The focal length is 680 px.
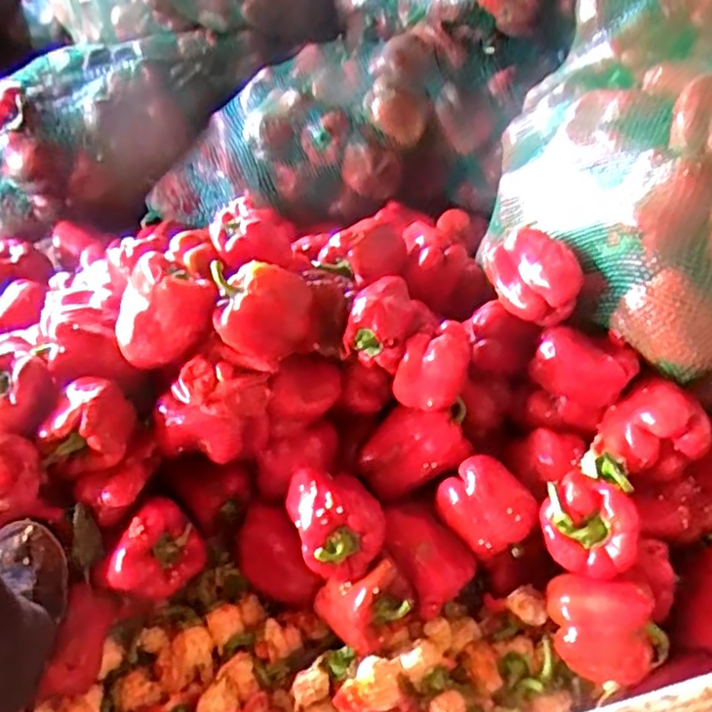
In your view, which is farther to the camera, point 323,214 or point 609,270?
point 323,214

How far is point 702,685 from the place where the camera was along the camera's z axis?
1.328 feet

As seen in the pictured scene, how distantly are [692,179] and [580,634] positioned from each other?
1.487ft

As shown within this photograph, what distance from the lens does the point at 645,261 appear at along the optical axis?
70.4cm

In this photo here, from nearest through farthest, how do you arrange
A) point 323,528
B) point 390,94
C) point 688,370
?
1. point 323,528
2. point 688,370
3. point 390,94

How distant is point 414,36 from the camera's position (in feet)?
3.668

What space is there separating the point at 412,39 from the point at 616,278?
610 mm

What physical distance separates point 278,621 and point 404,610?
0.530 feet

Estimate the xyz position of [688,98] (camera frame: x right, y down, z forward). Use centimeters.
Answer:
(35.8, -27.7, 73.5)

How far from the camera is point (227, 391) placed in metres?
0.694

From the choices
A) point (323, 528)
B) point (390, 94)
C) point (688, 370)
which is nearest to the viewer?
point (323, 528)

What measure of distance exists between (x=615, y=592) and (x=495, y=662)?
15.1 cm

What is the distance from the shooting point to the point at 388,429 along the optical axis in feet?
2.479

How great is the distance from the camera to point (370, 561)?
2.190 feet

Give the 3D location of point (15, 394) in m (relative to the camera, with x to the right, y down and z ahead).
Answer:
(-0.335, 0.038, 0.669)

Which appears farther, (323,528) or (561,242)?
(561,242)

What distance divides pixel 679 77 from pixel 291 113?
1.857 ft

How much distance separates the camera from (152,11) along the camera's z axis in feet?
4.014

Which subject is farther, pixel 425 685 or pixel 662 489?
pixel 662 489

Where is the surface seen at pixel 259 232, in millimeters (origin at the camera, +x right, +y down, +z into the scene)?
(-108, -139, 767)

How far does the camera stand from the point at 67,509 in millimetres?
692

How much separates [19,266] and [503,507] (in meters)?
0.879

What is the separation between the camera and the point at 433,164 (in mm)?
1156
